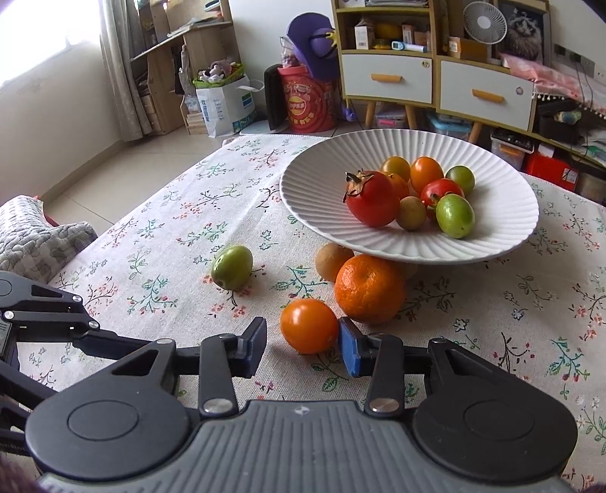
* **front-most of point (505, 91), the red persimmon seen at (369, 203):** red persimmon seen at (369, 203)
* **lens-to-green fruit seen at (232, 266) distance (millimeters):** 188
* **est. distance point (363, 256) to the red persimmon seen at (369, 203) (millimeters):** 38
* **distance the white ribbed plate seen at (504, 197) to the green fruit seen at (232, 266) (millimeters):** 215
